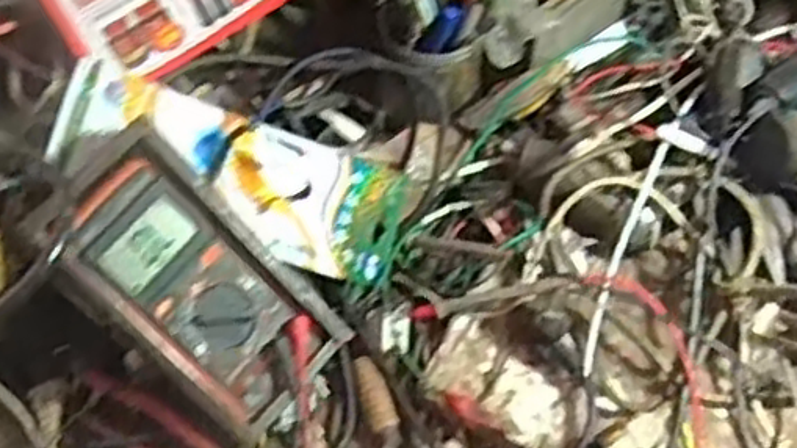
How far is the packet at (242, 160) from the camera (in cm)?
65.9
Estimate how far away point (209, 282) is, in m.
0.601
